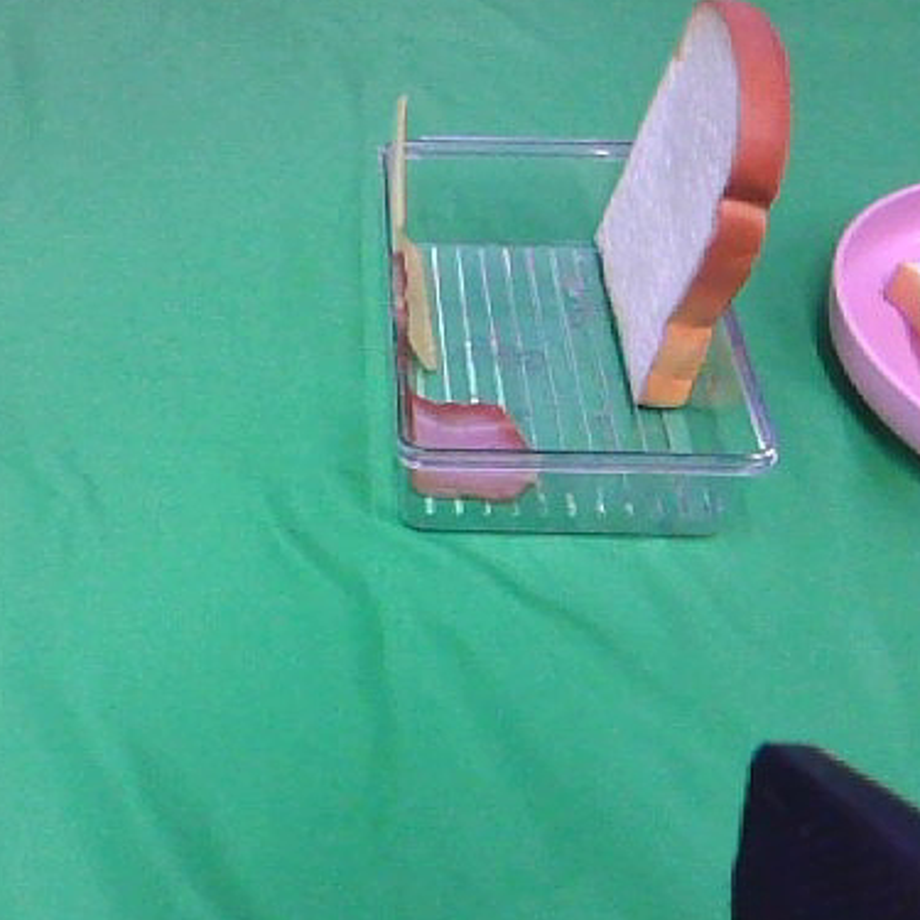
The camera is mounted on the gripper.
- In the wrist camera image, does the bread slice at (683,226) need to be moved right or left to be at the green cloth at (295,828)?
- Left.
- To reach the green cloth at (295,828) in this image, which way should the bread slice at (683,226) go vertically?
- Down.
